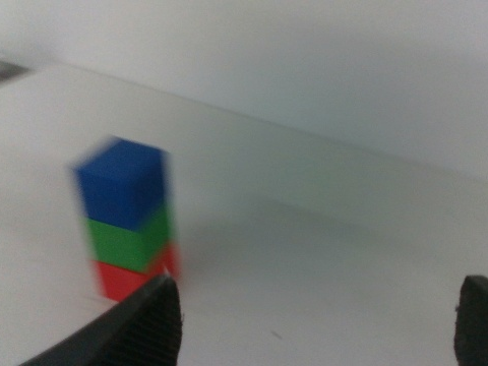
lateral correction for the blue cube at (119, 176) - left 13.3 centimeters
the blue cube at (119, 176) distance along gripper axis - 20.6 centimeters
